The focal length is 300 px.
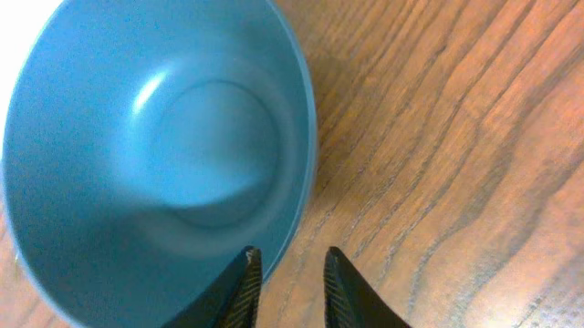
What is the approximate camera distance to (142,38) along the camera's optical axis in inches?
6.45

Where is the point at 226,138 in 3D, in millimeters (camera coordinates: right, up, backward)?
(-36, 14, -170)

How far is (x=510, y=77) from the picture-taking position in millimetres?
134

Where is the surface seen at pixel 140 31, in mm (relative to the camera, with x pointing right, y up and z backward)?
(-81, 72, -161)

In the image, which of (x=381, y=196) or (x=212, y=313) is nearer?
(x=212, y=313)

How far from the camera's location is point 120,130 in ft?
0.587

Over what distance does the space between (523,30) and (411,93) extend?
0.054 metres

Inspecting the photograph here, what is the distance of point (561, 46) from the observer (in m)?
0.128

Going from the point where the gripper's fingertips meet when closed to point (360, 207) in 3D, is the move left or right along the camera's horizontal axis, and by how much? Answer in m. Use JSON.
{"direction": "right", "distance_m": 0.037}

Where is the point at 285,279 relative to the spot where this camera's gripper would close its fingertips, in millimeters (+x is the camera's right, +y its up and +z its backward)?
(-2, -30, -70)

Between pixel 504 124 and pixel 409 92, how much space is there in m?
0.044

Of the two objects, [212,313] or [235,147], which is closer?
[212,313]

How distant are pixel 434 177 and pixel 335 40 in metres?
0.089

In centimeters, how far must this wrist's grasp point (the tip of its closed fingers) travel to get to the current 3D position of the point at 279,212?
6.0

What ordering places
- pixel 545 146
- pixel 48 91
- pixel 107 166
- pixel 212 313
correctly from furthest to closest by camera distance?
pixel 107 166
pixel 48 91
pixel 545 146
pixel 212 313

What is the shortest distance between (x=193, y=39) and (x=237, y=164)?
0.074 meters

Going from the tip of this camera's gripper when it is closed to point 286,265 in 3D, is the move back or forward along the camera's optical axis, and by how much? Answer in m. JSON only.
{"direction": "forward", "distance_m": 0.070}

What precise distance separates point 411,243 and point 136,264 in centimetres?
14.4

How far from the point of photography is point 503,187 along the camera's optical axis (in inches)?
5.23

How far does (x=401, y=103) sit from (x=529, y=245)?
0.085 metres

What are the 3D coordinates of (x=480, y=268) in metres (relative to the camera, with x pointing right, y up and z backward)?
(0.087, -0.048, -0.134)

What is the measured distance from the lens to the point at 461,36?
0.141m

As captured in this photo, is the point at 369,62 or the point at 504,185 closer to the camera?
the point at 504,185

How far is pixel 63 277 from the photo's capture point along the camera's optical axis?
14.2 cm

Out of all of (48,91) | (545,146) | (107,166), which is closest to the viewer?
(545,146)

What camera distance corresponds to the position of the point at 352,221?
0.154 m

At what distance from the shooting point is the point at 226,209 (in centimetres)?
16.9
